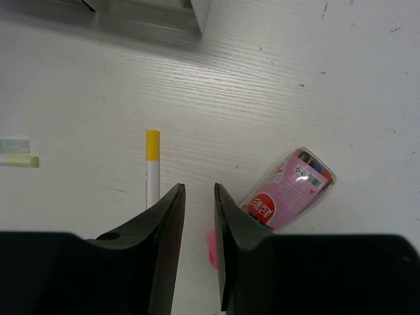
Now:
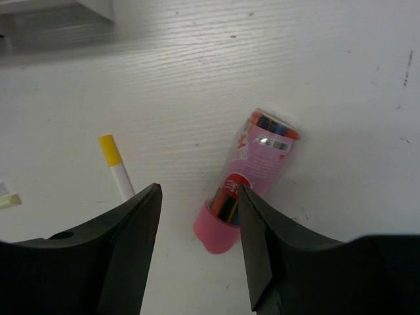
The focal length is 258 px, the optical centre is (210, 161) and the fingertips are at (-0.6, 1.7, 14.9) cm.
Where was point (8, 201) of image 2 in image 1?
[28, 161]
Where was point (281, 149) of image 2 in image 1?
[313, 184]
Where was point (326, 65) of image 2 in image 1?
[371, 136]
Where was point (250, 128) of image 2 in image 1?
[291, 158]
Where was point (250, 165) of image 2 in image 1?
[280, 190]
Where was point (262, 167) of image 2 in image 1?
[291, 195]
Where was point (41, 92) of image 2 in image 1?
[107, 71]
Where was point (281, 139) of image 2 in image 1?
[316, 175]
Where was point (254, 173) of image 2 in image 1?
[282, 198]
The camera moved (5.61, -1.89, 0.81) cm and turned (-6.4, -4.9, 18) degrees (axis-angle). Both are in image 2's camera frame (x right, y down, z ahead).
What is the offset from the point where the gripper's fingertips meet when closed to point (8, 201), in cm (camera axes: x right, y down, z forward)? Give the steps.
Match in image 1: (28, 161)
Lens distortion: small
Corrected for the turn = (28, 161) rotated by (6.4, 4.9, -18) degrees = (64, 183)
Parallax in x = 64 − 8 = 56 px
Pixels from centre = 64 − 210 = -146 px
Depth = (focal length × move right − pixels from centre × move ahead) ÷ parallax = (258 × 5.61 − (-146) × 0.81) ÷ 56 = (1447.38 − (-118.26)) ÷ 56 = 1565.64 ÷ 56 = 28.0 cm
Right of the camera ≈ -22.3 cm
Down from the camera ≈ 4.4 cm
From the fingertips = (right, down, depth) − fingertips = (-22.3, 4.4, 28.0) − (-0.6, 1.7, 14.9) = (-21.7, 2.7, 13.1) cm
Would the fingertips close on that exact spot? no
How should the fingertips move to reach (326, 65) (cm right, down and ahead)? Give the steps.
Match in image 1: (371, 136)
Lens distortion: small
Corrected for the turn = (371, 136) rotated by (6.4, 4.9, -18) degrees = (386, 48)
Parallax in x = 386 − 326 = 60 px
Pixels from centre = 386 − 210 = 176 px
Depth = (focal length × move right − pixels from centre × move ahead) ÷ parallax = (258 × 5.61 − 176 × 0.81) ÷ 60 = (1447.38 − 142.56) ÷ 60 = 1304.82 ÷ 60 = 21.7 cm
Right of the camera = (x − centre x) × depth ÷ focal length = (326 − 210) × 21.7 ÷ 258 = 9.8 cm
Down from the camera = (y − centre y) × depth ÷ focal length = (65 − 161) × 21.7 ÷ 258 = -8.1 cm
From the fingertips = (right, down, depth) − fingertips = (9.8, -8.1, 21.7) − (-0.6, 1.7, 14.9) = (10.4, -9.8, 6.8) cm
Would the fingertips close on that exact spot? no
